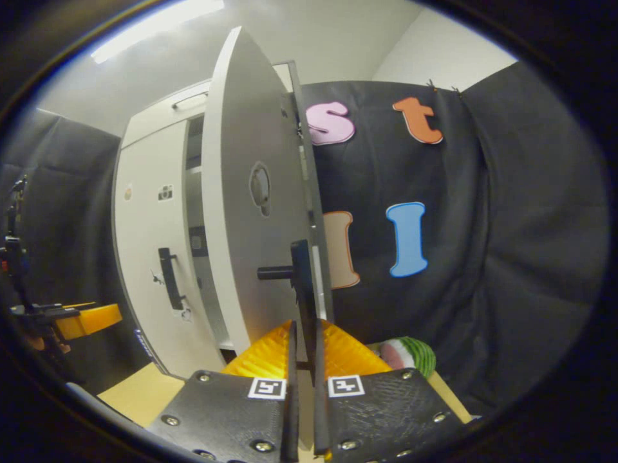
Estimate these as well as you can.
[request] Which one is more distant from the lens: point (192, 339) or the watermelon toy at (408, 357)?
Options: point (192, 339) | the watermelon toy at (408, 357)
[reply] the watermelon toy at (408, 357)
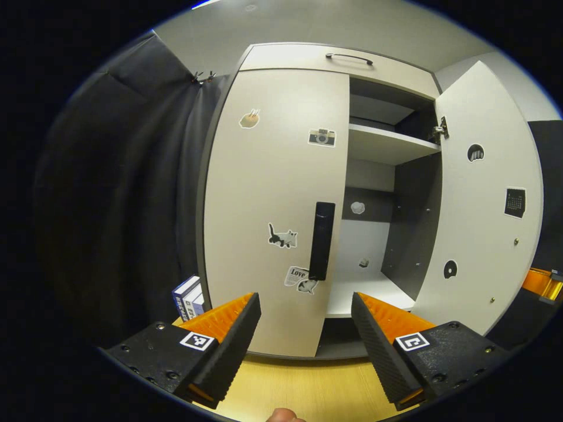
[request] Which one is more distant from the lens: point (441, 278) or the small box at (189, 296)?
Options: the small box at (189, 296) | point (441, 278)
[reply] the small box at (189, 296)
